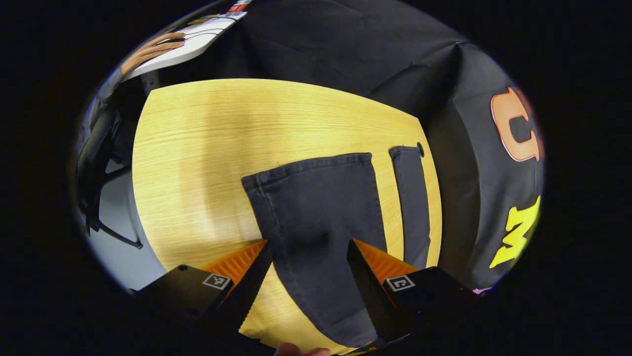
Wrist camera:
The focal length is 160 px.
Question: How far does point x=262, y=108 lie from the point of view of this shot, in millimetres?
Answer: It's about 162mm away.

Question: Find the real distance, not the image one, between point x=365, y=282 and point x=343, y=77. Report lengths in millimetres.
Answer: About 707mm apart.

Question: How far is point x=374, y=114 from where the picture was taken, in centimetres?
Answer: Its depth is about 28.8cm.

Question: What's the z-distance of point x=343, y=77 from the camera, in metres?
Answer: Approximately 0.512m.

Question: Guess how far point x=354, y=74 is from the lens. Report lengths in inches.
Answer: Roughly 19.1in from the viewpoint.

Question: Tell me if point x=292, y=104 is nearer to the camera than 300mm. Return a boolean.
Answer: True

